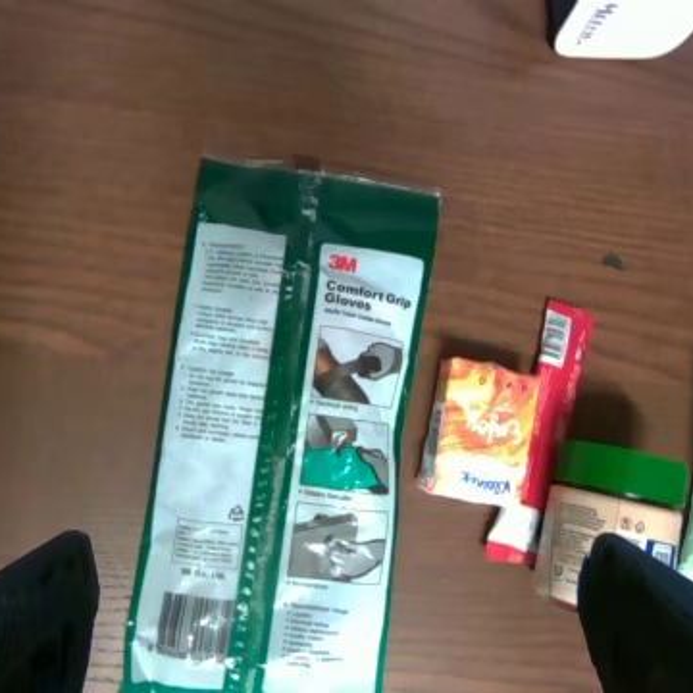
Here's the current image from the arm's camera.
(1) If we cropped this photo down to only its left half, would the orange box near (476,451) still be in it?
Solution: no
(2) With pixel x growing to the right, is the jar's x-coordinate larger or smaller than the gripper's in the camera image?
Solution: larger
